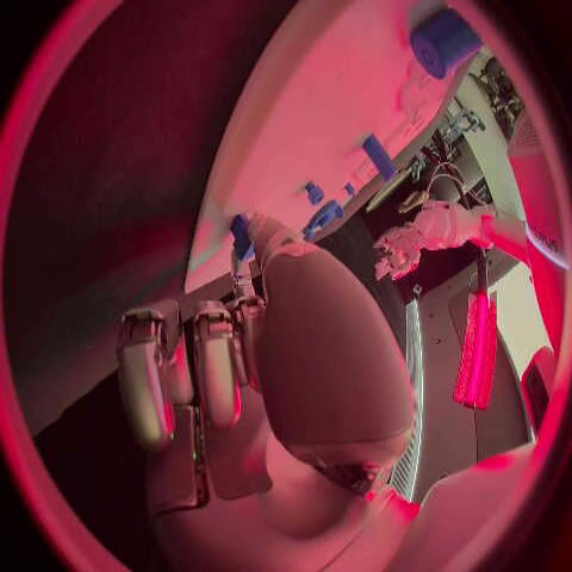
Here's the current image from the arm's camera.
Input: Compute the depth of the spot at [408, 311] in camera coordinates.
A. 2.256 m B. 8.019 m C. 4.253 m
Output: A.
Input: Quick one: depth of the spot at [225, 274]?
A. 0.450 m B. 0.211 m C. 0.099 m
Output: B.
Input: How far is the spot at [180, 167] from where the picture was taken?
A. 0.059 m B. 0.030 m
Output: A.
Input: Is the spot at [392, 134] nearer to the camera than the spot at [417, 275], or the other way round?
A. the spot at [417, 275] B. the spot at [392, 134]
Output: B.
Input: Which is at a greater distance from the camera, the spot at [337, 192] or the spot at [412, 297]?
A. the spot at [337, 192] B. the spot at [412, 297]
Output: B.
